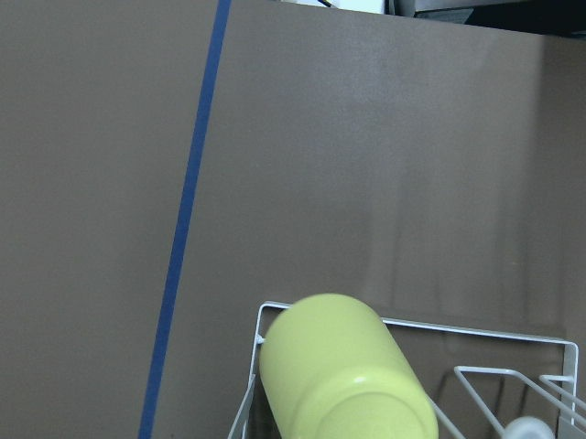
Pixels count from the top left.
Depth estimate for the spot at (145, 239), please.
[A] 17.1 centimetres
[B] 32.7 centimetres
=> B
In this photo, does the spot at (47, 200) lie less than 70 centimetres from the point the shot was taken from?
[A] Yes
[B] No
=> A
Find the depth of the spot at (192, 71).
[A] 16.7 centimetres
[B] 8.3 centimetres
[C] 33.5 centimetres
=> C
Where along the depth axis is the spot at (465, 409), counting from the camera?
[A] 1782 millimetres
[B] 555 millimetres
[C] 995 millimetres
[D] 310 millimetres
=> D
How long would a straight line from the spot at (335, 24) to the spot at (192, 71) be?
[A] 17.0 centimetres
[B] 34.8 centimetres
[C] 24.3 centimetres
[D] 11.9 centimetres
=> D
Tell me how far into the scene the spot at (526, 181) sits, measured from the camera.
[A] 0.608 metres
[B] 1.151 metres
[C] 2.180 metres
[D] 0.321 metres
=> D
